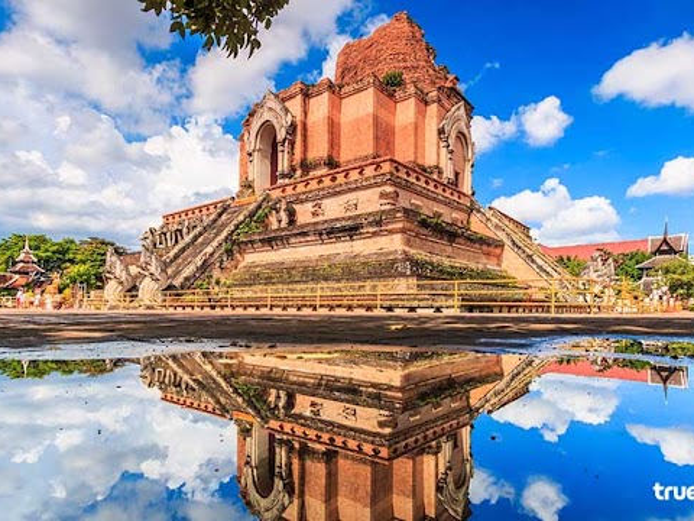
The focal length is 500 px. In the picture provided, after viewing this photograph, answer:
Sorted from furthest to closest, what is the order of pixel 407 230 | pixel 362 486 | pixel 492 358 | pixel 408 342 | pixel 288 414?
pixel 407 230, pixel 408 342, pixel 492 358, pixel 288 414, pixel 362 486

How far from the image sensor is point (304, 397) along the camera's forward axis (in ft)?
8.22

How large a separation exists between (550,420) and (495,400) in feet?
1.23

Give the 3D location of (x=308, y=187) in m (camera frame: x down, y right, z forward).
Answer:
(-3.10, -1.61, 21.30)

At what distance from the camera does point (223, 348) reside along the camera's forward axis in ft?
15.2

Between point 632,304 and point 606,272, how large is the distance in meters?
2.50

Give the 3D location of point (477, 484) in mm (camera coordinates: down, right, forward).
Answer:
(637, 374, 1416)

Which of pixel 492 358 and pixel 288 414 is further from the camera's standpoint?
pixel 492 358

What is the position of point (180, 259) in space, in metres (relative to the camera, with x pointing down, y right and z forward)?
(-0.04, -6.85, 20.92)

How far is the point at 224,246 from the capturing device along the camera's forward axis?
67.9ft

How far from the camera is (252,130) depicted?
26.6 metres

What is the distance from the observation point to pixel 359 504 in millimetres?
1341

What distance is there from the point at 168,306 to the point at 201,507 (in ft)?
60.1

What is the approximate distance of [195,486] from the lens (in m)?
1.47

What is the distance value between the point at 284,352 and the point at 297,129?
69.8 ft

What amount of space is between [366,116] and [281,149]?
451 cm

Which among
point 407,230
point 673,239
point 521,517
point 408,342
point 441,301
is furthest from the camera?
point 673,239

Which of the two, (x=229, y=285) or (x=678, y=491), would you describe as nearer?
(x=678, y=491)

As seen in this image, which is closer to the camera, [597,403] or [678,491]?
[678,491]

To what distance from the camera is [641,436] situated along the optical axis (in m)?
1.81

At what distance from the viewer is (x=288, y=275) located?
17598 mm

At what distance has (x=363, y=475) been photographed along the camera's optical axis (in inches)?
60.9

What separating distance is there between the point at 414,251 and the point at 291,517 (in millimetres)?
14881
